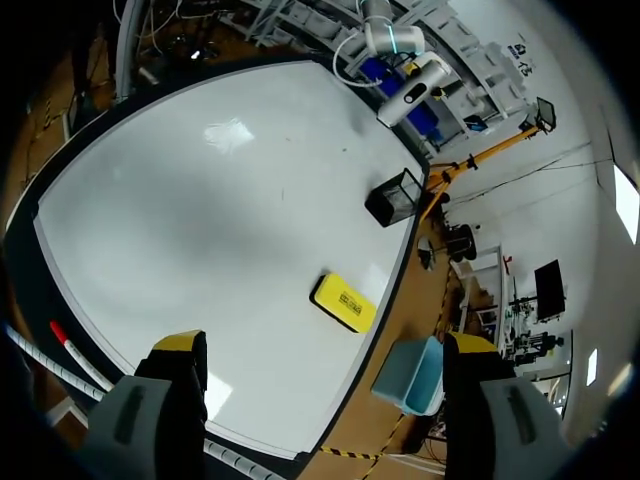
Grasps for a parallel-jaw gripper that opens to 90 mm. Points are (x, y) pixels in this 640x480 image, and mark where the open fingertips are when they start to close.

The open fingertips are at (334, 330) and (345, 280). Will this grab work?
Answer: Yes

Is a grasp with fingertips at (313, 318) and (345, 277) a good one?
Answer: Yes

